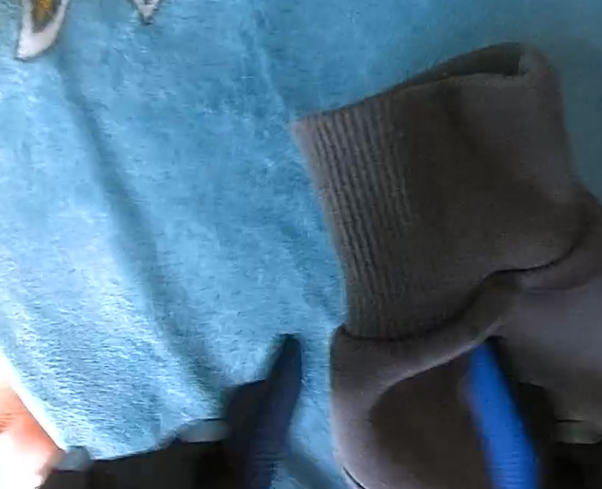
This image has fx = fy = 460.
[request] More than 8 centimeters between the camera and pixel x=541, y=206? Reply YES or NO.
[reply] YES
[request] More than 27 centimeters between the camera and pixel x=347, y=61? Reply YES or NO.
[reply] NO
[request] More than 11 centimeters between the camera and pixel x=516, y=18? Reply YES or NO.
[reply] YES
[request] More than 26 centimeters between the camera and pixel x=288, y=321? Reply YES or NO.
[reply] NO
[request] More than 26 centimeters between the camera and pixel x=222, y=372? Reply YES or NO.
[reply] NO
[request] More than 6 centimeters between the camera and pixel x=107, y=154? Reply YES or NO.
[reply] YES
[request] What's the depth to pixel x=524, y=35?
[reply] Around 15.0 centimeters.
